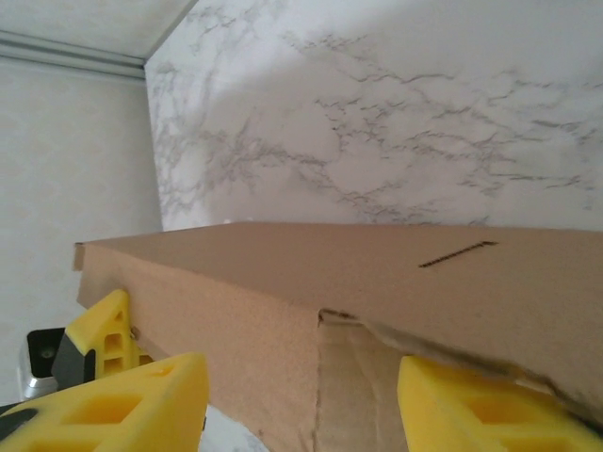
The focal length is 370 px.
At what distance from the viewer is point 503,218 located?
0.694 feet

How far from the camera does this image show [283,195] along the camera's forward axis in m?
0.364

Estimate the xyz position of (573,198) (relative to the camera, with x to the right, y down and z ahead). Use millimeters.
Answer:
(137, -16, 185)

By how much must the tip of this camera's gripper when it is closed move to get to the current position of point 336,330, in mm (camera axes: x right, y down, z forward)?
(9, -9, 5)

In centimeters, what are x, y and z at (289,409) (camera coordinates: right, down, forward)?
(-0.3, 5.3, 10.8)

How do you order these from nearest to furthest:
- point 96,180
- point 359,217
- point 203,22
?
point 359,217
point 203,22
point 96,180

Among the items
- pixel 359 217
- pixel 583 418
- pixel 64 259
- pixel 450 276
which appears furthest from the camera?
pixel 64 259

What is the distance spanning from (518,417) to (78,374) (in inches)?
8.09

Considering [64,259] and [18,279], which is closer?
[18,279]

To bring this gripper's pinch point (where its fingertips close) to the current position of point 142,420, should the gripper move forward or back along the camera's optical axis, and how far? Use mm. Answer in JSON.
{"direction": "back", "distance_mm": 33}

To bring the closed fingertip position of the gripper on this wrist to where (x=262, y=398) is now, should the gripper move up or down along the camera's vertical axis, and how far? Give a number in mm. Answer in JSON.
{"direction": "down", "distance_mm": 17}

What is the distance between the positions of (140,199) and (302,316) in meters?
0.632

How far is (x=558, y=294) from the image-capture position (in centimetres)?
10.1

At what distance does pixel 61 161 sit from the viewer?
586 mm

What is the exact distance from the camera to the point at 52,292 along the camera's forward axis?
565 millimetres

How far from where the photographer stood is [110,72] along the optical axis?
632 millimetres

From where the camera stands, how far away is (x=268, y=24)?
35.5cm

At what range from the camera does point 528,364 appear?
0.221 feet

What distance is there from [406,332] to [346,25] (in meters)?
0.269

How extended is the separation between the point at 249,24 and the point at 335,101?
156mm

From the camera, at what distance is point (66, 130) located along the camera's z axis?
59.4cm

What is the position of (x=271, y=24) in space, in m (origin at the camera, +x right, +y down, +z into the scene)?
(-0.028, -0.196, 0.351)

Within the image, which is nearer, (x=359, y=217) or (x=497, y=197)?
(x=497, y=197)

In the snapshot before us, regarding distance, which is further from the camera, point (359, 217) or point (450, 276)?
point (359, 217)

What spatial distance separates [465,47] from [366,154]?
9.4cm

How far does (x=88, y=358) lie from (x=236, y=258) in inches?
3.90

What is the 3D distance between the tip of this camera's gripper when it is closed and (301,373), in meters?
0.013
